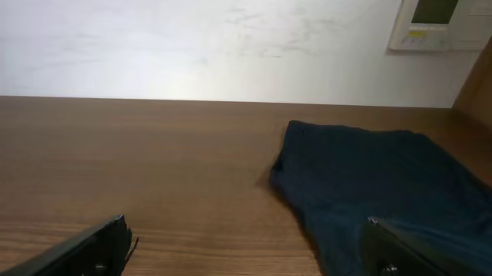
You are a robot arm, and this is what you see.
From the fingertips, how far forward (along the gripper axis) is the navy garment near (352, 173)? About 25.0 cm, forward only.
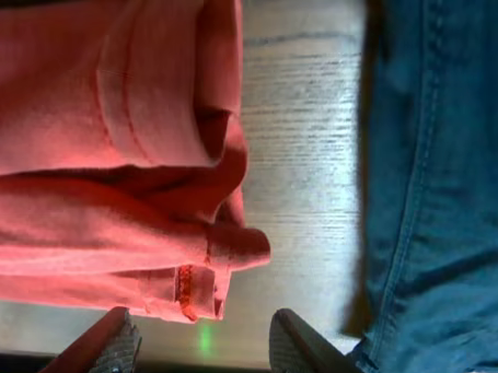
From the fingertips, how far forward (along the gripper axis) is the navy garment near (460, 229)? About 1.0 cm, forward only.
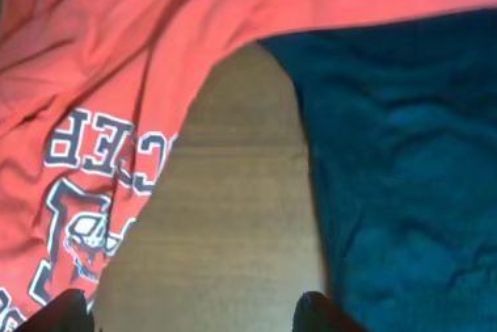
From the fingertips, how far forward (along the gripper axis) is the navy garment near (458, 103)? About 24.5 cm, forward only.
